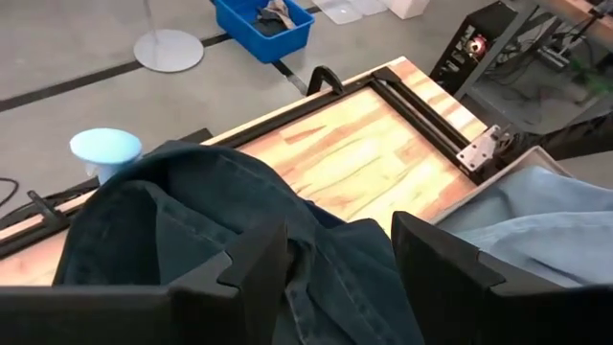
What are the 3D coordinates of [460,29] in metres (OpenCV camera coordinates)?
(1.124, -1.095, 2.294)

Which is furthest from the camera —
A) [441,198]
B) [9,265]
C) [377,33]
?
[377,33]

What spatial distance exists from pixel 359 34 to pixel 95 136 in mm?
2963

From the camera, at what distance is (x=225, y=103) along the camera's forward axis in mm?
2041

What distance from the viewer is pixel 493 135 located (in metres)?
0.785

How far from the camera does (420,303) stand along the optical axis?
0.085 meters

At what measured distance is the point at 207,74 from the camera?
2164mm

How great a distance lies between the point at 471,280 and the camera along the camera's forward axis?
61 millimetres

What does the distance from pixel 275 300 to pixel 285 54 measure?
2.604 m

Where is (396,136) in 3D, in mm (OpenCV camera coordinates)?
(210, -96, 755)

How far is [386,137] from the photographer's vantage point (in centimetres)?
74.6

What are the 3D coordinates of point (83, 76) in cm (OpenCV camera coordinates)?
(-134.8, -59.5, 183.1)

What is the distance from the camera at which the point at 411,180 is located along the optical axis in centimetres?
68.5

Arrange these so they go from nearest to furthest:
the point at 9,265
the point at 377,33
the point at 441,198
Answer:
1. the point at 9,265
2. the point at 441,198
3. the point at 377,33

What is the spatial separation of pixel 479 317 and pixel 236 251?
5.4 centimetres

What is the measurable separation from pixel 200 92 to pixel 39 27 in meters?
1.076

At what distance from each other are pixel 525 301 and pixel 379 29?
131.90 inches

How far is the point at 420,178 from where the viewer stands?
694 millimetres

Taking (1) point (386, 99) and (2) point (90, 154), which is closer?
(2) point (90, 154)

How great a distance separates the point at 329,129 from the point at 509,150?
39.6 centimetres

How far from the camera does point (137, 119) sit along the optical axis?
1.805m

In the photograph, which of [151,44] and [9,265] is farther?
[151,44]

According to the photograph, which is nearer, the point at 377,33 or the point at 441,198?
the point at 441,198
